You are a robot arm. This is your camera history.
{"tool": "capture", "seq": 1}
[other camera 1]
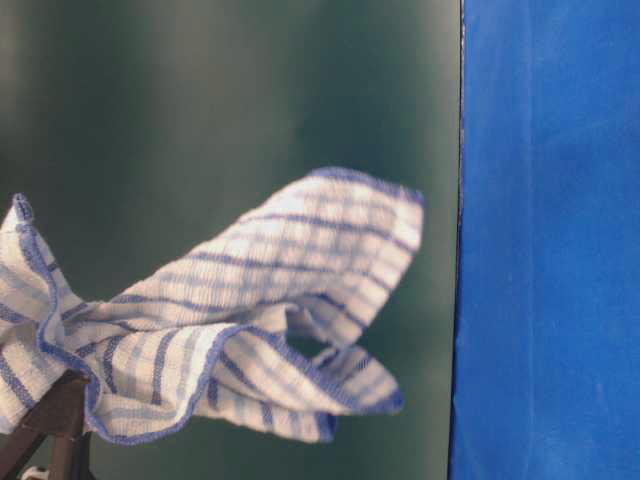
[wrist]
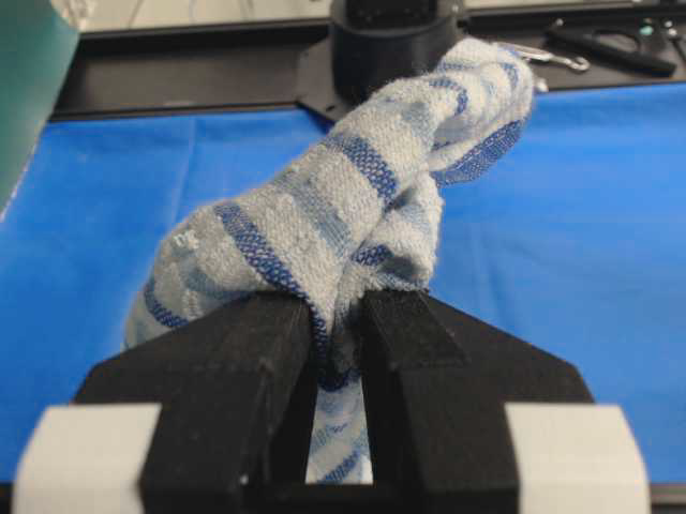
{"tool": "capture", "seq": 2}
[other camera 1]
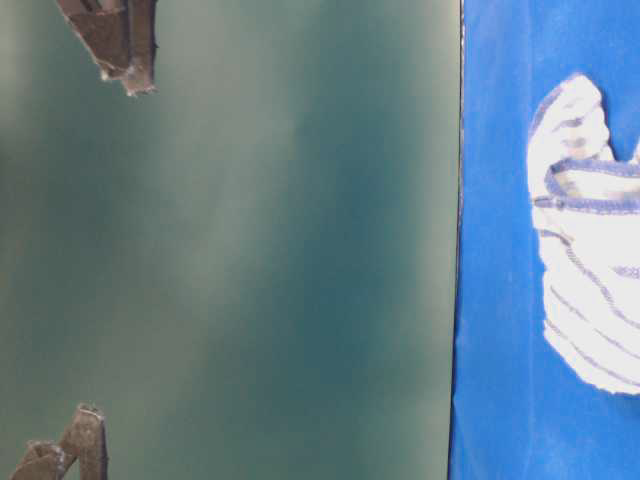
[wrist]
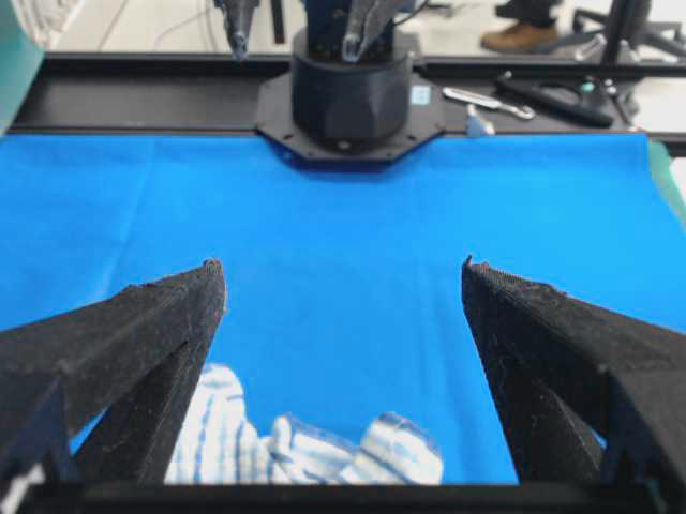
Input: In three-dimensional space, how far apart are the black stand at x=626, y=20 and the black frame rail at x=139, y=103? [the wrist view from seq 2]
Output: 23.8 inches
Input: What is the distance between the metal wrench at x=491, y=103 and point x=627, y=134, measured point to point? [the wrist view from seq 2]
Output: 6.5 inches
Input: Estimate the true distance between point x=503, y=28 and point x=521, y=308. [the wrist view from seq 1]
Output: 31.2 inches
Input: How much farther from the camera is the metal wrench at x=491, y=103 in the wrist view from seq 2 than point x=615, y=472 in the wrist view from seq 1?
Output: 29.0 inches
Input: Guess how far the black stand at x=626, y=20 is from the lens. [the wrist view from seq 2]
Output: 32.8 inches
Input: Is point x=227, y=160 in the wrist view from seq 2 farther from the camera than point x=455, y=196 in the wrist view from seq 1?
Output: Yes
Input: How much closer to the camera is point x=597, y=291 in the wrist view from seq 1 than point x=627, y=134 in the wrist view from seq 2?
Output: 8.4 inches
